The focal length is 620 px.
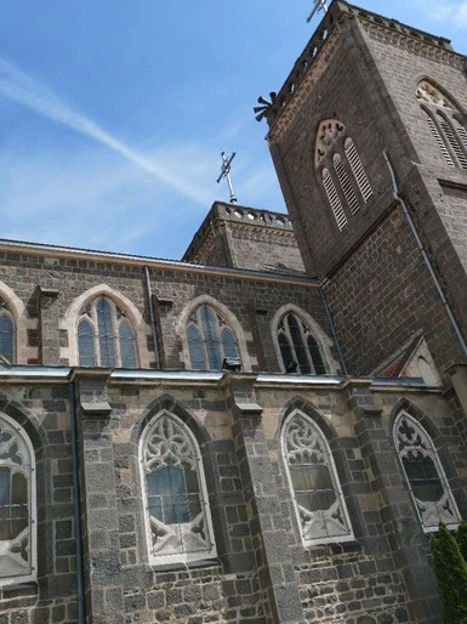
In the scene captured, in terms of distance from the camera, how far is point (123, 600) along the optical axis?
8504mm

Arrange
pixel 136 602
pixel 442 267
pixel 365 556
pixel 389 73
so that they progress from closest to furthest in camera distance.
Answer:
pixel 136 602 → pixel 365 556 → pixel 442 267 → pixel 389 73

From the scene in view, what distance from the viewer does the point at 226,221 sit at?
25214 millimetres

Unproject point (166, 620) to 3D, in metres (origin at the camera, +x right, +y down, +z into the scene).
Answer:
(-0.93, 4.34, 8.85)

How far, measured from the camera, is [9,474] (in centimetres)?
915

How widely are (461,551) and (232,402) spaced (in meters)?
4.56

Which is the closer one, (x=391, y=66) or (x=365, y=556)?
(x=365, y=556)

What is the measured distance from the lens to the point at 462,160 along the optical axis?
1822cm

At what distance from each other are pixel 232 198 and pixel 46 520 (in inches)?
967

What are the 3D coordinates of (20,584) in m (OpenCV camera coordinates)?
(-2.83, 3.61, 8.41)

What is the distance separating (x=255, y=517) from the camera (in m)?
9.90

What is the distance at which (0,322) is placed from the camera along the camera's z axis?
1444 centimetres

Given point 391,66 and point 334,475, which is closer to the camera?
point 334,475

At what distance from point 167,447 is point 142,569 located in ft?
6.44

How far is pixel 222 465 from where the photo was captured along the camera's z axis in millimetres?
10427

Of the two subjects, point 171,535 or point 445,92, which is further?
point 445,92

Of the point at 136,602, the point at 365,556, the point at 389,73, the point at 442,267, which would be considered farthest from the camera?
the point at 389,73

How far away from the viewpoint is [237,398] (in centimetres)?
1093

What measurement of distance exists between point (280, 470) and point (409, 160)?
9603mm

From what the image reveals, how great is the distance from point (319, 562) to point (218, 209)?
57.3 feet

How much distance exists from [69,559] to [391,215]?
39.5 feet

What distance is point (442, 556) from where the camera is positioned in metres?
10.0

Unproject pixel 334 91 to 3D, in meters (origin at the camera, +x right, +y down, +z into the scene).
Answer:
(3.34, -7.32, 20.26)
